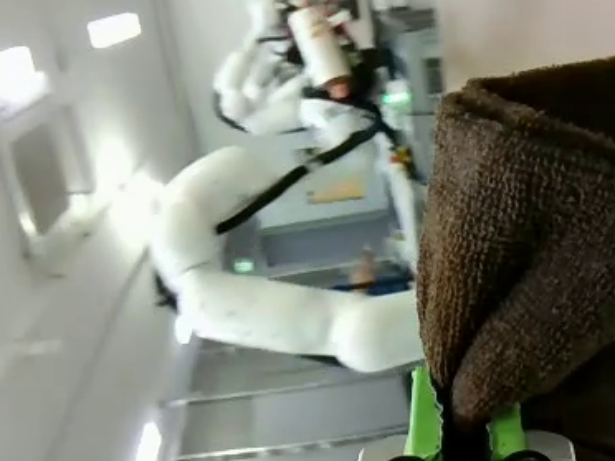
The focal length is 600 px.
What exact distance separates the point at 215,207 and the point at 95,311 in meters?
2.36

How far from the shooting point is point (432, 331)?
0.13 metres

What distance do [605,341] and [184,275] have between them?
0.88m

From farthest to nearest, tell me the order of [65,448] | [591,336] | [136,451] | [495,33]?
[136,451], [65,448], [495,33], [591,336]

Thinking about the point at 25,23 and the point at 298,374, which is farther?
the point at 298,374

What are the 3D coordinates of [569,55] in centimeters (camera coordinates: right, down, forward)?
(21.1, -14.3, 44.3)

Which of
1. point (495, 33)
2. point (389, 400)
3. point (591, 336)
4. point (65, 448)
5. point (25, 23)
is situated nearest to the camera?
point (591, 336)

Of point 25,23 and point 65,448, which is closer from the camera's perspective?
point 65,448

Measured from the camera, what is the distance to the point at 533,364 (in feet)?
0.38

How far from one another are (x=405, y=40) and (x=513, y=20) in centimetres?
172.4

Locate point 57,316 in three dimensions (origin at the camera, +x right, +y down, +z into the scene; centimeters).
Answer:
(-118.7, 40.4, 267.7)

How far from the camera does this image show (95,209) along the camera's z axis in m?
3.31

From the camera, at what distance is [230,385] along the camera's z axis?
4250mm

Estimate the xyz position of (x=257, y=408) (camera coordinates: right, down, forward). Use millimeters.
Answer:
(-352, 1211, 3979)

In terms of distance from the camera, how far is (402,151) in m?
2.44

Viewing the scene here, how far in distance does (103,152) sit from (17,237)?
121.5 cm

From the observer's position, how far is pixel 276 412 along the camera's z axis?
3925mm

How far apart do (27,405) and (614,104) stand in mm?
2593

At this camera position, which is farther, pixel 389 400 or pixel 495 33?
pixel 389 400

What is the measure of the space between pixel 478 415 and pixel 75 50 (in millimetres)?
3683

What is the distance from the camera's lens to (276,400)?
4.03 meters

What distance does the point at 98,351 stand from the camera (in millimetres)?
3006

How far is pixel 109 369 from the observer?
308.4 centimetres
